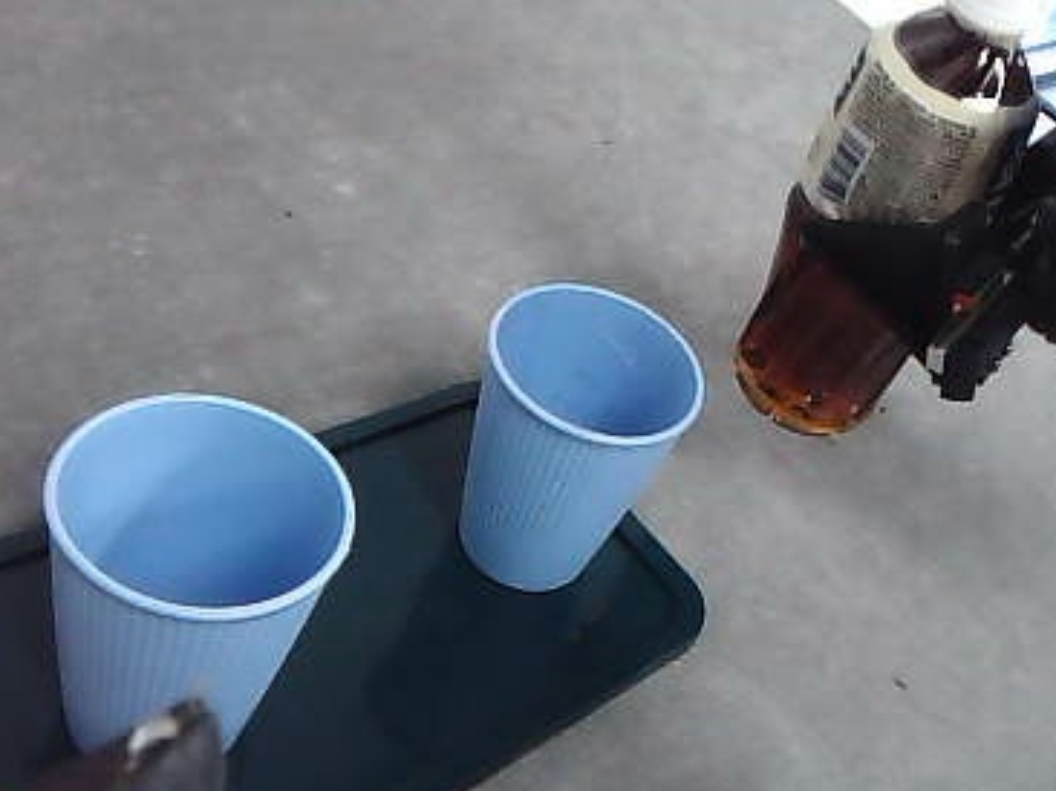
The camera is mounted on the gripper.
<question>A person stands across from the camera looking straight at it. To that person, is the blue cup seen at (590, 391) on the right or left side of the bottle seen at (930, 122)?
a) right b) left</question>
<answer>a)</answer>
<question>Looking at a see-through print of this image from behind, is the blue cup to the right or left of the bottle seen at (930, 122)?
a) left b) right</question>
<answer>b)</answer>
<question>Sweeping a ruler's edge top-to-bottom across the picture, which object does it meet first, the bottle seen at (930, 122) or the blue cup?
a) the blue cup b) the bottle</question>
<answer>b)</answer>
